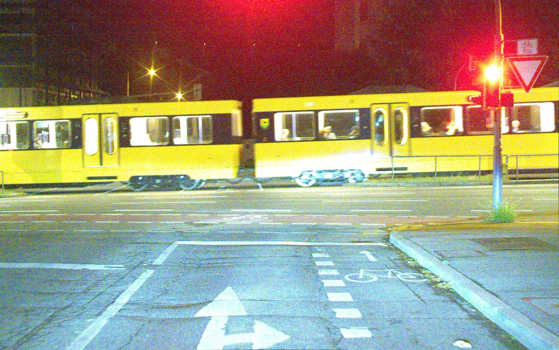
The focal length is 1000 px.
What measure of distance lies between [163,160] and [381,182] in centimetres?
851

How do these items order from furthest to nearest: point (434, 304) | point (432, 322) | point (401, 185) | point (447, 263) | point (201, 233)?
point (401, 185) > point (201, 233) > point (447, 263) > point (434, 304) > point (432, 322)

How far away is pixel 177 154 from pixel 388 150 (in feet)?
26.5

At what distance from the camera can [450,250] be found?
44.7ft

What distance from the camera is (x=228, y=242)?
638 inches

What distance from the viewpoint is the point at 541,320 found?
818cm

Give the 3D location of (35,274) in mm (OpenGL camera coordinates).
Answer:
(-2836, -1201, -11699)

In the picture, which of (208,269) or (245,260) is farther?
(245,260)

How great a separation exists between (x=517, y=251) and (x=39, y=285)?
629 cm

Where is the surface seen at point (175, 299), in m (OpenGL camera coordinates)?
(-1.03, -1.29, -10.12)

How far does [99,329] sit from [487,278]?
14.3 feet

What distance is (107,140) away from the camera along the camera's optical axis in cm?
4045

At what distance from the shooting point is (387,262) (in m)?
13.4

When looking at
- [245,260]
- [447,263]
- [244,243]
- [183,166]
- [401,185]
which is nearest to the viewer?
[447,263]

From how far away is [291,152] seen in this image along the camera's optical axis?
125 ft

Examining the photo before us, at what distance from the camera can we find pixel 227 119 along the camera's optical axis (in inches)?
1507

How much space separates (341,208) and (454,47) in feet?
133

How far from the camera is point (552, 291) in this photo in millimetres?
9681

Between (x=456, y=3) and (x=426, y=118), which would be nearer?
(x=426, y=118)

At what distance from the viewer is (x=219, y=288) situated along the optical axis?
422 inches

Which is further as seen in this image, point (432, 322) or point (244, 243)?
point (244, 243)

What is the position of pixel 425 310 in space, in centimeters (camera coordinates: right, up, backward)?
(140, -130, -944)

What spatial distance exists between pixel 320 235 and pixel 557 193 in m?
14.7
